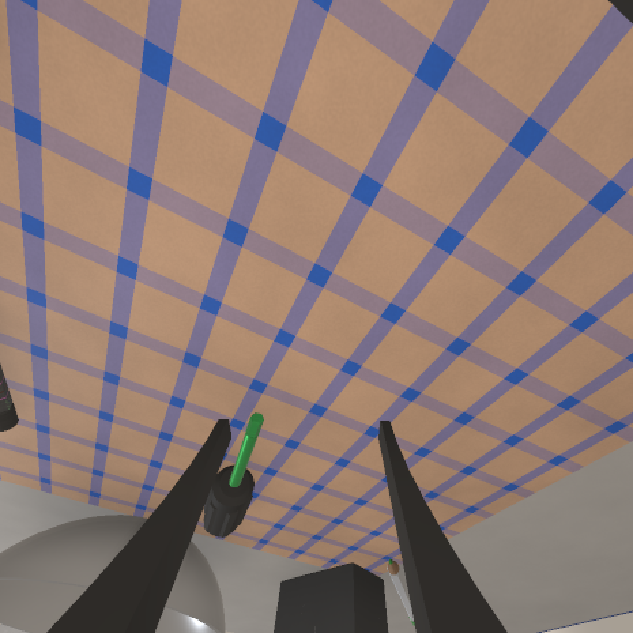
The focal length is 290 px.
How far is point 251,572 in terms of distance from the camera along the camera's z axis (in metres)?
0.24

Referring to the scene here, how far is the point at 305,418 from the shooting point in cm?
13.4

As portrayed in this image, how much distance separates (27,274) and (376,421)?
0.15 m

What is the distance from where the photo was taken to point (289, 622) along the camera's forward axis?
0.21 m

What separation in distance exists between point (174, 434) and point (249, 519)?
0.298 ft

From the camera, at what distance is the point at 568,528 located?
0.17m

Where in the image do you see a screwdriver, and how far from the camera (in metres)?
(233, 489), 0.143 metres

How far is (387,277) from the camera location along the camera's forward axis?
0.10 meters

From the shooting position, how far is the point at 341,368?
0.12 metres

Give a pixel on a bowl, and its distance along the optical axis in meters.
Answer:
(79, 566), 0.144 meters

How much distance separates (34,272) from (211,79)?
0.298ft

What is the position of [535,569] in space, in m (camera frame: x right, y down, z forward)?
(0.164, 0.189, 0.202)

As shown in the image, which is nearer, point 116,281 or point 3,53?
point 3,53

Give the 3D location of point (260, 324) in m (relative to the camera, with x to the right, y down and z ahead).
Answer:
(-0.020, 0.003, 0.109)

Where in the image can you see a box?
[332, 613]

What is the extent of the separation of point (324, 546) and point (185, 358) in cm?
18.2

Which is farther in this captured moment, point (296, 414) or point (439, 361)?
point (296, 414)

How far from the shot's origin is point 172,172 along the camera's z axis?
0.09 metres

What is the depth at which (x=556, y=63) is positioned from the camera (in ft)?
0.21
